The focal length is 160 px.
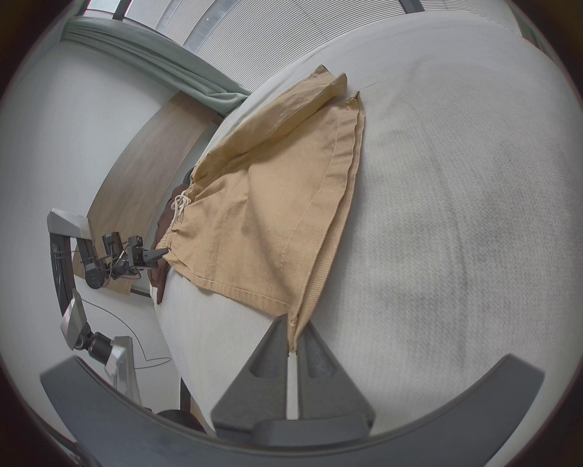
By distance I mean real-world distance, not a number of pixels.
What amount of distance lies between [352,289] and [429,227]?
56mm

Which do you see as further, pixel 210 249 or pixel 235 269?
pixel 210 249

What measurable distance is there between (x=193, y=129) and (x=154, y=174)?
1.551ft

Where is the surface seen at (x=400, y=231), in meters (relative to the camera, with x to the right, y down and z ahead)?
(0.063, -0.002, 0.079)

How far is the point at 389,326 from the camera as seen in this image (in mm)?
65

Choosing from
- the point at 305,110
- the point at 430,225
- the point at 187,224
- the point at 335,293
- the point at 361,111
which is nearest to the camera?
the point at 430,225

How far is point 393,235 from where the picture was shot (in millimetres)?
81

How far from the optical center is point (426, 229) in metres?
0.069

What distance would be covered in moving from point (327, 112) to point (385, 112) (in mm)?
64

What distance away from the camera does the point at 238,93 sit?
0.885m

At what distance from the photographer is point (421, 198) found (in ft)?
0.249

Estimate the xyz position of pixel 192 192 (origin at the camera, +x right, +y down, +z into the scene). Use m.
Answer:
(-0.231, -0.100, 0.330)

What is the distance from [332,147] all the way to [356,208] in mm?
64

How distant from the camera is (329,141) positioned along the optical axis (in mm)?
131

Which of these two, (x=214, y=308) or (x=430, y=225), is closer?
(x=430, y=225)

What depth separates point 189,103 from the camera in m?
0.884

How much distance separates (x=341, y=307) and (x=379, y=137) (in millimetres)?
134

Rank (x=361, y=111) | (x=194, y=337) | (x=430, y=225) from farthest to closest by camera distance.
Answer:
(x=194, y=337), (x=361, y=111), (x=430, y=225)

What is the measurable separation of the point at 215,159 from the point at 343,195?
251 millimetres

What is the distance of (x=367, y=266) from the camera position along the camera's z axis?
0.086 metres

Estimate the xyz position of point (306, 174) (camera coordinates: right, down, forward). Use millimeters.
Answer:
(15, -55, 137)

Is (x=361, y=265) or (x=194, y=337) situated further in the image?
(x=194, y=337)

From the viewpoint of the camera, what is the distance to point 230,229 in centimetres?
19.1
